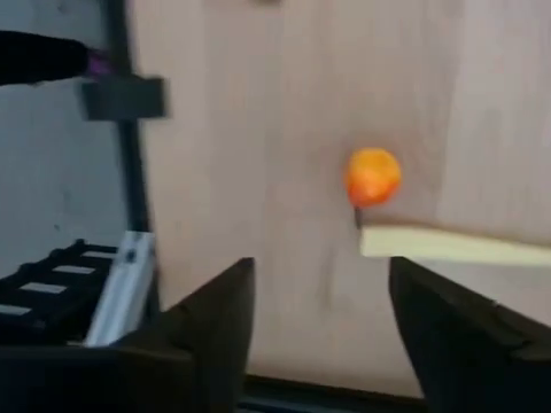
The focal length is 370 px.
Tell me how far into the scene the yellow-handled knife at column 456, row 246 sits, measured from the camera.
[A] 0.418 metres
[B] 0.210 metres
[B]
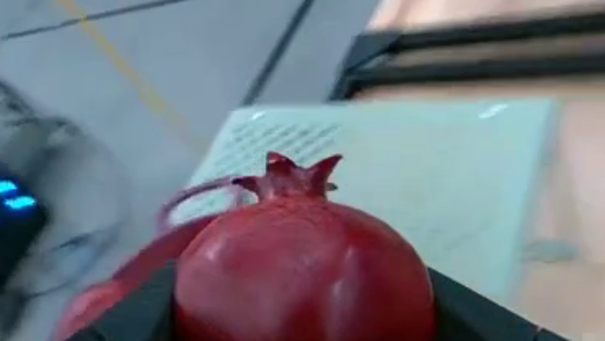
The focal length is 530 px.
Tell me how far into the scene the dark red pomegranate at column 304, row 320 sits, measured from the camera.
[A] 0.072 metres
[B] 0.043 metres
[A]
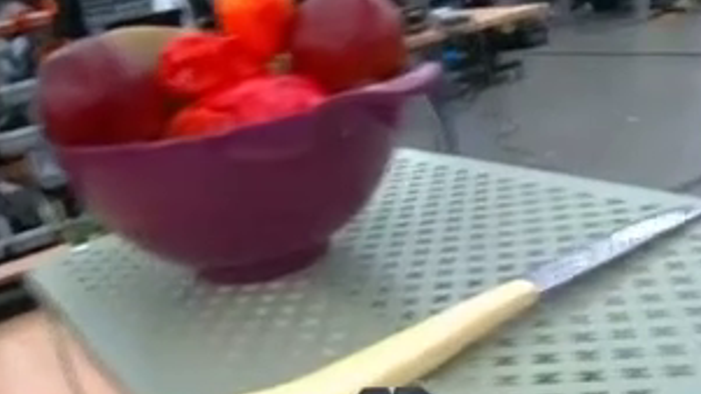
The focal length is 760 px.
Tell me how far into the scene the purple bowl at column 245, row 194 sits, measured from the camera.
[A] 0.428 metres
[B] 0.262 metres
[B]
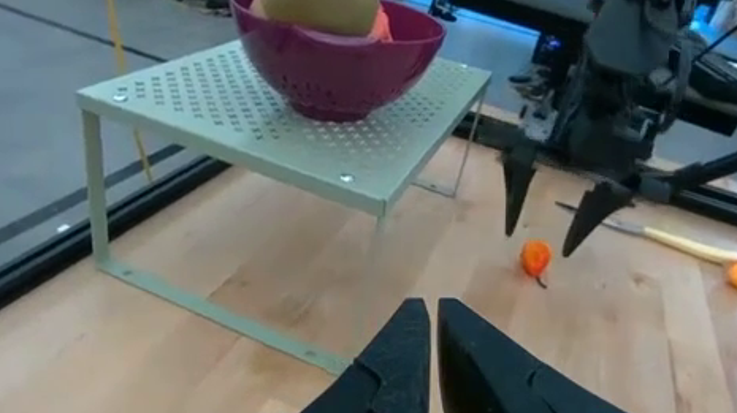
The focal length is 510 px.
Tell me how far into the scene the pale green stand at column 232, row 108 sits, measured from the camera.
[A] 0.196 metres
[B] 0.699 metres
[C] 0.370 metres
[C]
